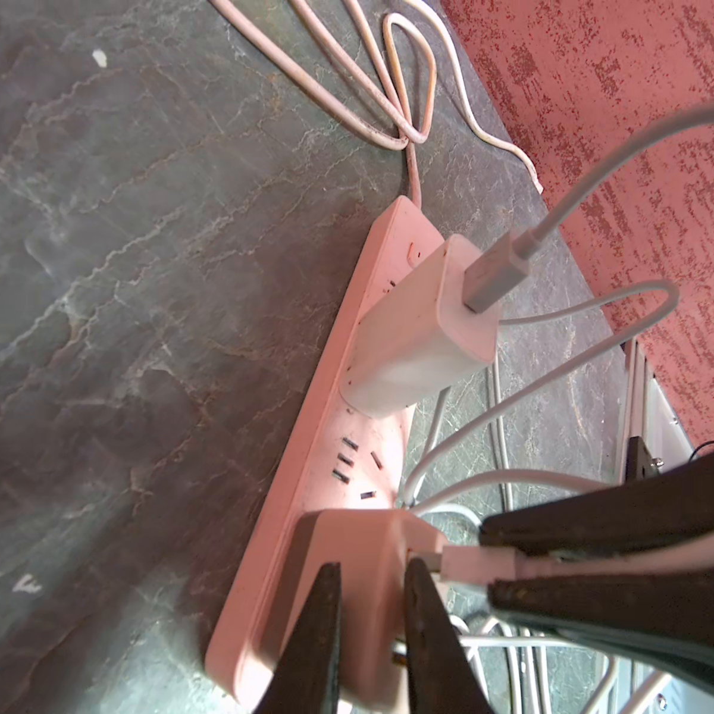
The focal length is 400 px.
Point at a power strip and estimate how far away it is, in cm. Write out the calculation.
Location: (343, 457)
Edges: (290, 438), (399, 481)
Span in pixels = sqrt((399 - 290)**2 + (481 - 438)**2) = 117 px
Real span ~ 4.8 cm
Depth = focal length * real span / span in pixels = 400 * 4.8 / 117 = 16.4 cm
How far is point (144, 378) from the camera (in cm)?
14.0
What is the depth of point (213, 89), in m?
0.20
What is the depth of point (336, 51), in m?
0.27
